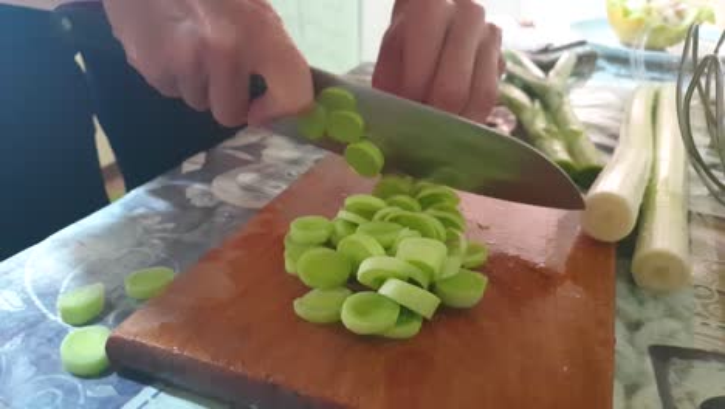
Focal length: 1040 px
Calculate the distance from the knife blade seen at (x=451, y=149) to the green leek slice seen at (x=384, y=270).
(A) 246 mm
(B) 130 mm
B
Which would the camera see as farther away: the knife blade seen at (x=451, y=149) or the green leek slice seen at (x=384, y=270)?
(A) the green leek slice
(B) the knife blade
B
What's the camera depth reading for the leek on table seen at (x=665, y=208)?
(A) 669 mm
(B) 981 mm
A
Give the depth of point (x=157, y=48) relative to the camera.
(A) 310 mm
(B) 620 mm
B
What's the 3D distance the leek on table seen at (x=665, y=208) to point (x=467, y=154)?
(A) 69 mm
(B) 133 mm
B
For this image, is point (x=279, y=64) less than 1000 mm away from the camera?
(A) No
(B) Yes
B
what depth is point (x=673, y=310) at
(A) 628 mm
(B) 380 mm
A
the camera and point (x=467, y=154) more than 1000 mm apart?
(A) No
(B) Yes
A
